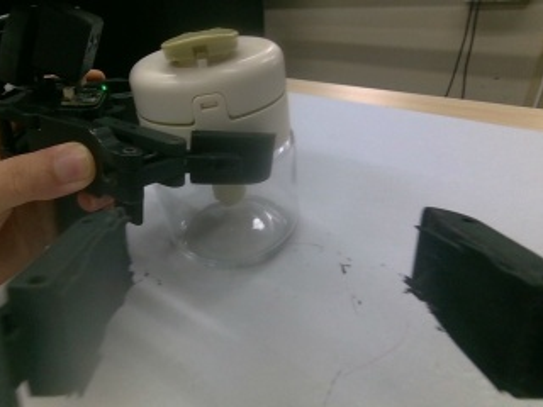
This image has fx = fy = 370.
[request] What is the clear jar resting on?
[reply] Table
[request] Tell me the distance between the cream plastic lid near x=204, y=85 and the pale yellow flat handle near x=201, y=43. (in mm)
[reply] 18 mm
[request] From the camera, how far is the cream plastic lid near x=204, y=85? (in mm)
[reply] 154 mm
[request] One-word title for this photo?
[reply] Container
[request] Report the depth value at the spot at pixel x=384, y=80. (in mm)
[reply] 1482 mm
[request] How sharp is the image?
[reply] It is slightly soft and grainy, with the nearest gripper jaws blurred.
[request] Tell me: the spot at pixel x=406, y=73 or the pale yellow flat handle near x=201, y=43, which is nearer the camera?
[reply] the pale yellow flat handle near x=201, y=43
